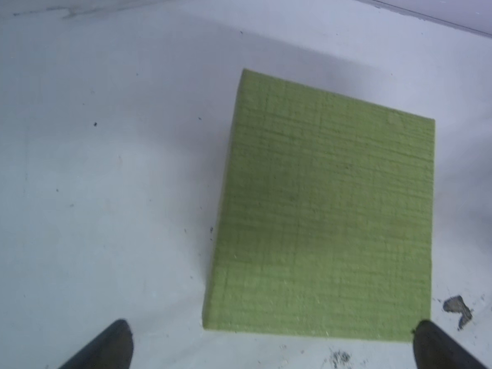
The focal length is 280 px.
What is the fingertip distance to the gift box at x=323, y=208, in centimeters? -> 7.4 centimeters
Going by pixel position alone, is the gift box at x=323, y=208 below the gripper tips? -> no
